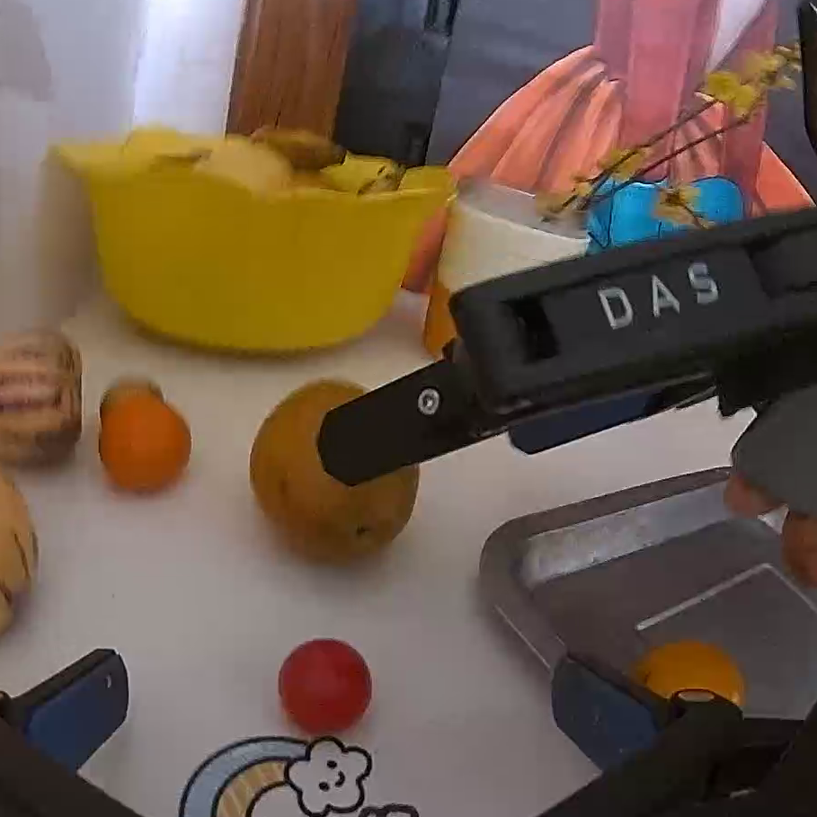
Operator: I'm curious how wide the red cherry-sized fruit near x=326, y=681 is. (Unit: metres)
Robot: Roughly 0.023 metres.
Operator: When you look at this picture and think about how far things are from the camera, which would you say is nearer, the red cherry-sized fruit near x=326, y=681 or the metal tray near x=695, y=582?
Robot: The red cherry-sized fruit.
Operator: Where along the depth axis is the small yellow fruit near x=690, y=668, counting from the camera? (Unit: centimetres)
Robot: Roughly 16.1 centimetres.
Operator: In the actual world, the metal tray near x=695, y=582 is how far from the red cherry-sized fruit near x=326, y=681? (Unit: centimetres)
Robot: Roughly 16.8 centimetres.
